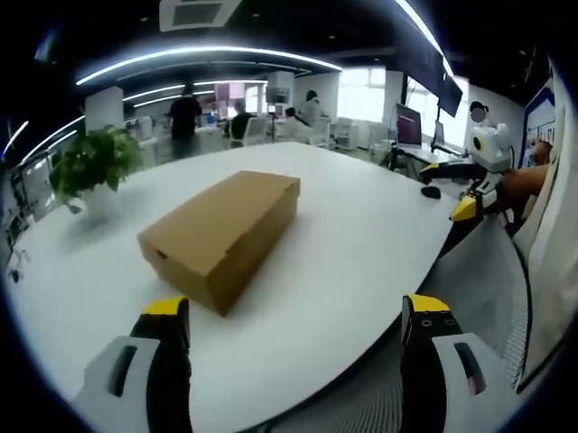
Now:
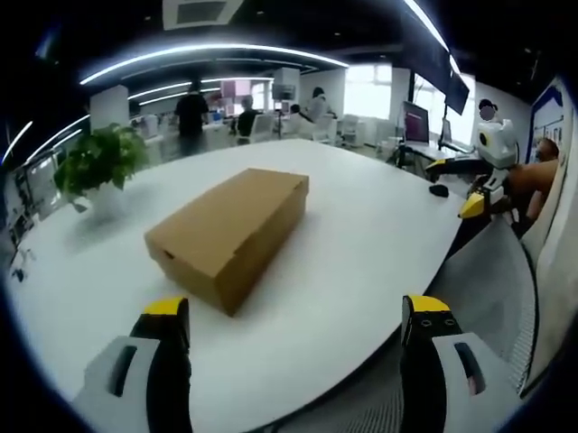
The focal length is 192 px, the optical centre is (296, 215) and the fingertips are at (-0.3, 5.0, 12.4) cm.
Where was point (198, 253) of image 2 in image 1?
[190, 253]
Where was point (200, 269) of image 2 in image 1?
[191, 268]
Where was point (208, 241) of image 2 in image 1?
[200, 241]
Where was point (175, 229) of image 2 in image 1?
[166, 231]
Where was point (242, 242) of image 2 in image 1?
[233, 242]
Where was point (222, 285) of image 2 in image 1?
[214, 284]
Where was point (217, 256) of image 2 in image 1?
[209, 256]
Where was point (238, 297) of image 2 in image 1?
[230, 296]
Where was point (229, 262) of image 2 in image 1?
[221, 262]
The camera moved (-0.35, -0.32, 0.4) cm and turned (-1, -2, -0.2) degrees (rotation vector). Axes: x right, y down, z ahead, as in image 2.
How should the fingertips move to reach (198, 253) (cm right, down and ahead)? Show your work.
In image 1: (190, 253)
Lens distortion: too large to triangulate
Depth ≈ 19.6 cm
Right of the camera ≈ -11.2 cm
Down from the camera ≈ 4.4 cm
From the fingertips = (right, down, depth) - fingertips = (-11.2, 4.4, 19.6) - (-0.3, 5.0, 12.4) = (-10.9, -0.6, 7.2) cm
Between the fingers? no
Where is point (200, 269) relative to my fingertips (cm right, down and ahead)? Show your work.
In image 1: (191, 268)
Lens distortion: too large to triangulate
Depth ≈ 17.8 cm
Right of the camera ≈ -10.2 cm
Down from the camera ≈ 5.7 cm
From the fingertips = (right, down, depth) - fingertips = (-10.2, 5.7, 17.8) - (-0.3, 5.0, 12.4) = (-9.9, 0.7, 5.4) cm
Between the fingers? no
